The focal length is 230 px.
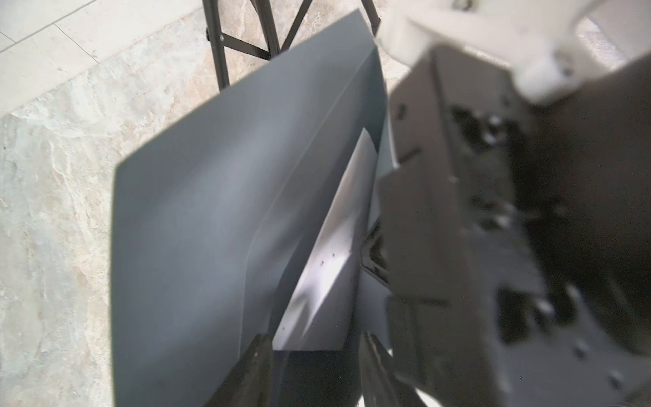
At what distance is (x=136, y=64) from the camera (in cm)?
37.7

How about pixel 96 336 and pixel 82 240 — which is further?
pixel 82 240

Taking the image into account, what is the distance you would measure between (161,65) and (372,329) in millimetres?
477

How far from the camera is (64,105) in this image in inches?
14.62

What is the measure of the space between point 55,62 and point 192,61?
0.778 feet

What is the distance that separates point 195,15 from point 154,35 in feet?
0.246

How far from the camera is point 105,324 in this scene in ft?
1.037

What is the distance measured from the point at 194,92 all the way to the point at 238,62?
0.277ft

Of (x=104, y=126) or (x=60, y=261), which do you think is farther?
(x=104, y=126)

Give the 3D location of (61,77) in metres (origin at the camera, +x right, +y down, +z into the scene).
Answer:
(-0.424, -0.215, 0.379)

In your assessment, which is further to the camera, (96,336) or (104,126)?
(104,126)

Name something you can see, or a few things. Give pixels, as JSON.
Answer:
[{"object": "envelope", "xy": [197, 211]}, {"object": "letter paper", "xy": [327, 282]}]

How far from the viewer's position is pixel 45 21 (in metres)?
0.352

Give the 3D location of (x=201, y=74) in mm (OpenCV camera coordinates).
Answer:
(-187, -212, 370)

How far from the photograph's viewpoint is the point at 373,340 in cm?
8.3

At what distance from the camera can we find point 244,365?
0.073m

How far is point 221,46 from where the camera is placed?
224 mm

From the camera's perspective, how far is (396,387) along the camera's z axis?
0.063 meters
